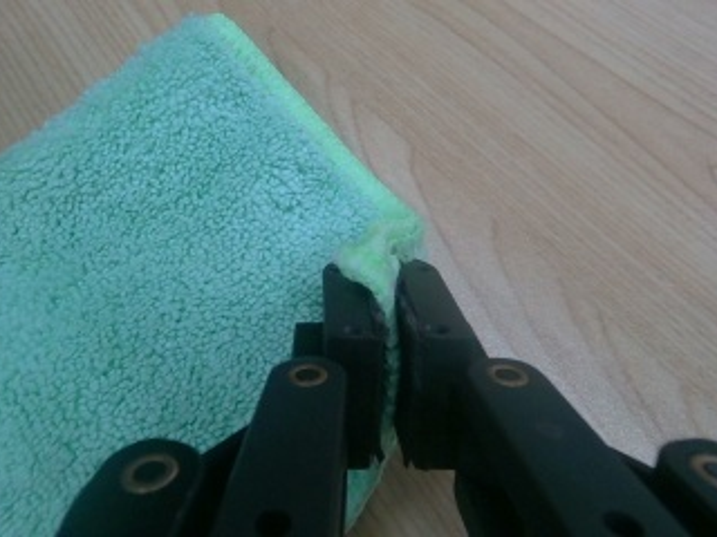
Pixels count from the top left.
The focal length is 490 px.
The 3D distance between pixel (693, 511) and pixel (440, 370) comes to 0.032 m.
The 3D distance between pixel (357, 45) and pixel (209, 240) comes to 0.084 m.
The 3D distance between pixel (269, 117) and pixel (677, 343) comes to 0.103 m.
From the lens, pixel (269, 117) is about 0.107 m away.
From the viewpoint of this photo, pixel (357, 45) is 0.146 m away.
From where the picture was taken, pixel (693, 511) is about 0.053 m away.
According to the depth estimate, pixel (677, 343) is 0.110 m from the camera.
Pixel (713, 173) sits 0.125 m from the camera.
